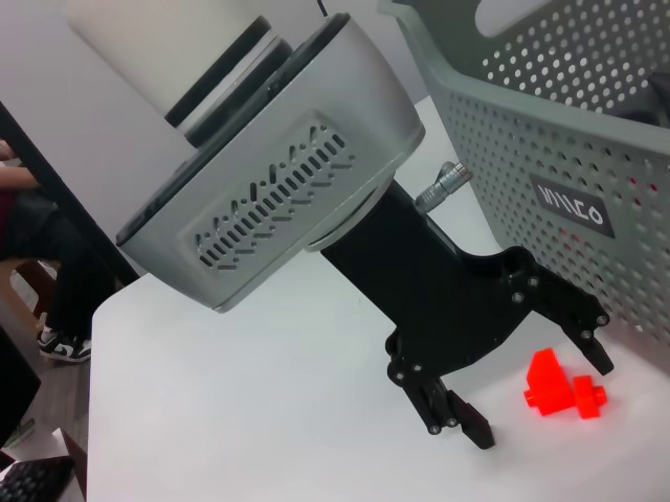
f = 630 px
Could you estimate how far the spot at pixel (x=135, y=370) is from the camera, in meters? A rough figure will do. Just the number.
0.58

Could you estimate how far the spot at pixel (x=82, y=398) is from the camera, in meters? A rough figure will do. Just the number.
2.11

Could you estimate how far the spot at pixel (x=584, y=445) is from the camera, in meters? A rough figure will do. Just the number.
0.32

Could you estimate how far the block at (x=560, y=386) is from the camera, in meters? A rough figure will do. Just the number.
0.33

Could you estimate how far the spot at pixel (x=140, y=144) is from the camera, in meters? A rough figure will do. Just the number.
0.80

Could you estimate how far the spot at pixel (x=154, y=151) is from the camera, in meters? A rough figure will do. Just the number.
0.81

